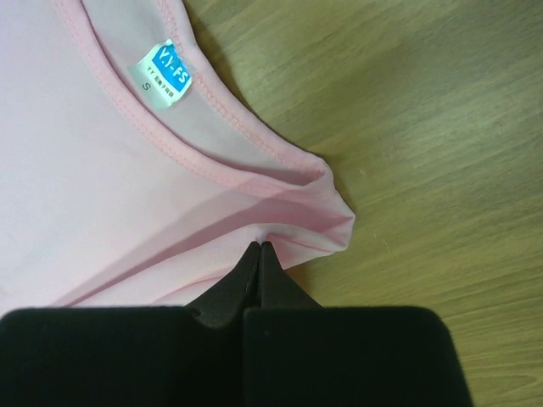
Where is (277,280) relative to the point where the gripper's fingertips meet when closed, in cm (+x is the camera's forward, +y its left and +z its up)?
(-5.0, -0.7, -0.3)

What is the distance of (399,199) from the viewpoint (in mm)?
180

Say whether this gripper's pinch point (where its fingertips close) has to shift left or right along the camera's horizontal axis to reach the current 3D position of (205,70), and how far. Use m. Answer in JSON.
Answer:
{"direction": "left", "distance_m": 0.027}

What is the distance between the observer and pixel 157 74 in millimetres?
162

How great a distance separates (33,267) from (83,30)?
0.642 ft

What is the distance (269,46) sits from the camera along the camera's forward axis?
157 millimetres

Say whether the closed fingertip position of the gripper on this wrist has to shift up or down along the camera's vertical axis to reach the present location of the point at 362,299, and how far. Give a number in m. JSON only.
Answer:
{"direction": "down", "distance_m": 0.042}

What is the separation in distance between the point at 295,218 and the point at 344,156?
0.146ft

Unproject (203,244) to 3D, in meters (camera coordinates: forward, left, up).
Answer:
(0.216, 0.045, -0.025)

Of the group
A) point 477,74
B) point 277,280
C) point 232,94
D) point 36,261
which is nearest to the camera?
point 277,280

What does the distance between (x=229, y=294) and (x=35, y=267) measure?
255 millimetres

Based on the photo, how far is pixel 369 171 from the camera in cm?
17.6

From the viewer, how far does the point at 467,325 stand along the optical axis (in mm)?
210

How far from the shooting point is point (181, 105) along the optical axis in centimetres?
17.6

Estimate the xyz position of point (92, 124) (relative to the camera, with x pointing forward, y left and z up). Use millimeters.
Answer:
(195, 106, 48)

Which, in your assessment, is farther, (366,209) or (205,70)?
(366,209)

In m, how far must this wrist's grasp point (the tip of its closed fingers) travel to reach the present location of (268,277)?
0.05

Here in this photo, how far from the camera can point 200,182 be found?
0.20 metres

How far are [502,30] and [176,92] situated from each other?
0.477 feet

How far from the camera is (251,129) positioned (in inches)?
6.92

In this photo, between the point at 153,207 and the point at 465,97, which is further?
the point at 153,207

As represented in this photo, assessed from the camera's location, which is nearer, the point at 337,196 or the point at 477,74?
the point at 477,74

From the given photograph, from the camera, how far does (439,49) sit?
5.65 inches

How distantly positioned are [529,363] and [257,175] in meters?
0.21

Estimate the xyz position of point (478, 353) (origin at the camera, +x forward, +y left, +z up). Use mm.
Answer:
(219, -136, -97)

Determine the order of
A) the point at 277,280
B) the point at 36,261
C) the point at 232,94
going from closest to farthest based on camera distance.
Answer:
the point at 277,280
the point at 232,94
the point at 36,261
